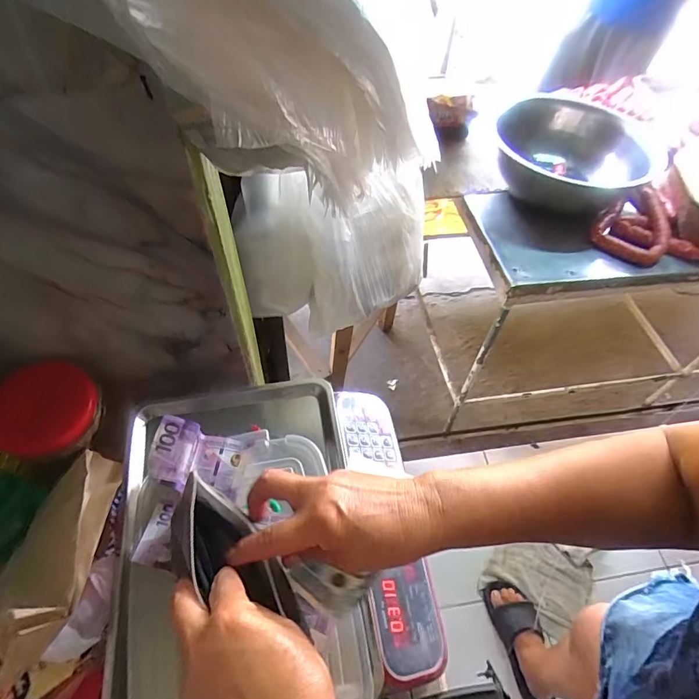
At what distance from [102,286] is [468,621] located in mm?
1126

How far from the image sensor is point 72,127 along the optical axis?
286 mm

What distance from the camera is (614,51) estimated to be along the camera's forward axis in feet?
5.61

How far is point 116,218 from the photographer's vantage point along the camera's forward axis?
343 mm

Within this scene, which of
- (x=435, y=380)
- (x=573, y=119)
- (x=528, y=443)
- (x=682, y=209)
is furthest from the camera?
(x=435, y=380)

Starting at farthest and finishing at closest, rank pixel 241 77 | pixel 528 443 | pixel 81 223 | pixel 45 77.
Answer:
pixel 528 443 → pixel 81 223 → pixel 45 77 → pixel 241 77

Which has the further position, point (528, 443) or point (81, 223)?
point (528, 443)

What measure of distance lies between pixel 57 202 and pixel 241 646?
1.095 feet

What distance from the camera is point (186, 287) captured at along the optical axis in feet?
1.38

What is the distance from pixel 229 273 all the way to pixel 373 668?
1.256ft

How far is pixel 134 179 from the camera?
317 millimetres

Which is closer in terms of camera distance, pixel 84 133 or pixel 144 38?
pixel 144 38

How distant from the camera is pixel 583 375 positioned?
5.328 feet

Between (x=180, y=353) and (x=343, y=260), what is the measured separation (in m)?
0.23

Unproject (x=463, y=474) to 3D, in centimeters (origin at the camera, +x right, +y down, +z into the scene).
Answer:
(9.1, 9.9, 34.5)

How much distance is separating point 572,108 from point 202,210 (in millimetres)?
1092

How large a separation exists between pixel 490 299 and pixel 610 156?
3.089 ft

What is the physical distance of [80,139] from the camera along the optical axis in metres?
0.29

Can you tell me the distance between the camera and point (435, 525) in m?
0.31

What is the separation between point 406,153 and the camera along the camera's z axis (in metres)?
0.30

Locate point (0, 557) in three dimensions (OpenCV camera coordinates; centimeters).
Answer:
(-37.7, 22.6, 47.0)

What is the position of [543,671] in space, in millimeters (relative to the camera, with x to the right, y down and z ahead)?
(414, 688, 926)

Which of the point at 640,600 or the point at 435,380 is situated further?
the point at 435,380
